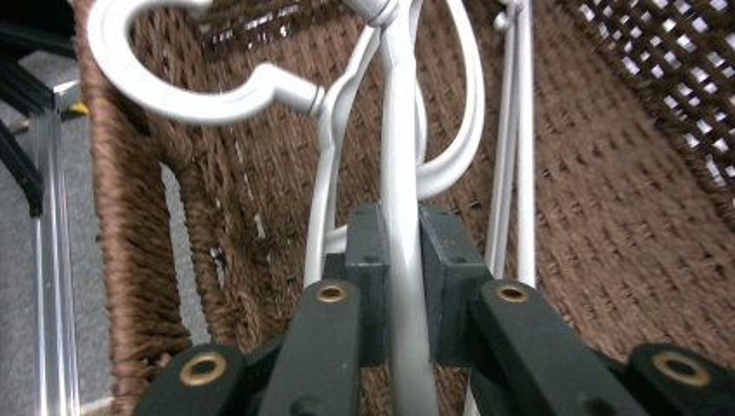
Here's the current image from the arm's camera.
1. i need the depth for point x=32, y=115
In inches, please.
45.3 in.
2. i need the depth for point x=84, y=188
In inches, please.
41.6 in.
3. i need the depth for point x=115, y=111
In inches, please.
4.7 in.
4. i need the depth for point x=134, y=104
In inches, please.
5.2 in.
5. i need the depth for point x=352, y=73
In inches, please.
6.4 in.
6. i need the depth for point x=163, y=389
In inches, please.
2.0 in.
